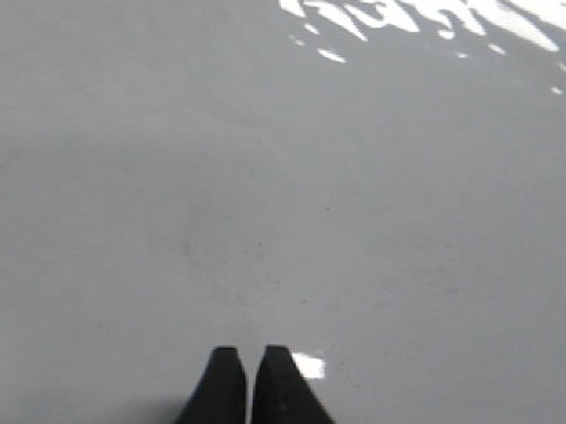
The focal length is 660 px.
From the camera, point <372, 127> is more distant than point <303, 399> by 2.9 in.
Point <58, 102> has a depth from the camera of 6.4 in.
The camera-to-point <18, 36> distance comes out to 6.4 in.
